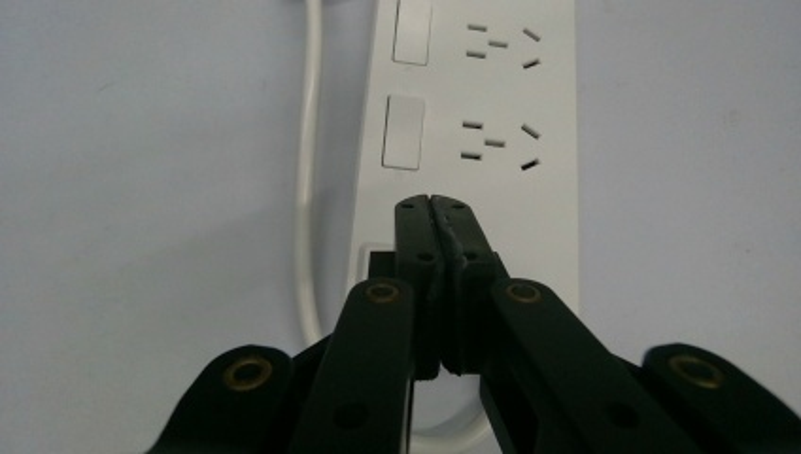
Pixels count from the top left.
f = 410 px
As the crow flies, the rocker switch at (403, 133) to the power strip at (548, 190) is 5.9 centimetres.
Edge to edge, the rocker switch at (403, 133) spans 1.4 centimetres.
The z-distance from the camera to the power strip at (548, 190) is 15.5 centimetres.
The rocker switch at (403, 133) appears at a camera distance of 15.4 centimetres.
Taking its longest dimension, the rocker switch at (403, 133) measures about 2.8 centimetres.
